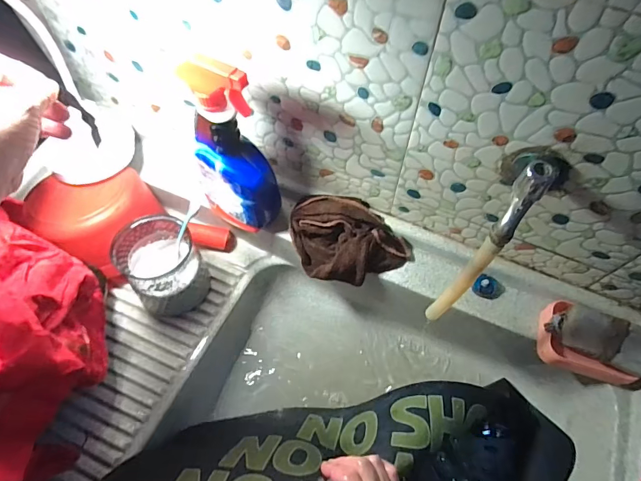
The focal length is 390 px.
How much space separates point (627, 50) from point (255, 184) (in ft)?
1.35

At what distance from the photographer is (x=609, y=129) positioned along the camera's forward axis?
1.087 ft

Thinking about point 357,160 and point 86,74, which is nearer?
point 357,160

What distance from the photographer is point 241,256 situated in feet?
2.24

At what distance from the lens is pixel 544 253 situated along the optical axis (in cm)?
51.1

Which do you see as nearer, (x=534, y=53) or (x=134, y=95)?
(x=534, y=53)

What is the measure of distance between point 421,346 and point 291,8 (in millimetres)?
551

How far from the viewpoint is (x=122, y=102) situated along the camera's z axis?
68.0 centimetres

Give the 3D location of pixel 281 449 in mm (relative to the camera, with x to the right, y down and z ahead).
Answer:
(-45, 248, 469)

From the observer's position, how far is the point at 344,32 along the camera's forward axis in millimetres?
375

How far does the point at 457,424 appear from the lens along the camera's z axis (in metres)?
0.51

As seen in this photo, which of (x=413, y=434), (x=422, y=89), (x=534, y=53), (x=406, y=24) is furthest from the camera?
(x=413, y=434)

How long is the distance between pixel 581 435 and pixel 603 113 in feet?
1.50

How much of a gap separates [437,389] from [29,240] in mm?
541

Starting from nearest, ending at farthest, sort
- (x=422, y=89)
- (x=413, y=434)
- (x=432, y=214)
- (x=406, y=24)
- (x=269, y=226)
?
(x=406, y=24)
(x=422, y=89)
(x=413, y=434)
(x=432, y=214)
(x=269, y=226)

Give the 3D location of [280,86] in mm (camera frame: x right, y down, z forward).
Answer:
(-47, -184, 475)

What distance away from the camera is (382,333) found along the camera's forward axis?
2.340ft

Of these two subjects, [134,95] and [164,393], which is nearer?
[164,393]

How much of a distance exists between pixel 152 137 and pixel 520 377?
74.7 centimetres

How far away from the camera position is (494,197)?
1.532 ft

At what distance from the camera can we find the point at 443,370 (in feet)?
2.21

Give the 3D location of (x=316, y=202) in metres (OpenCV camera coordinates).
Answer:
(-0.004, -0.057, 0.585)

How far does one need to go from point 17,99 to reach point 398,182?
0.40m
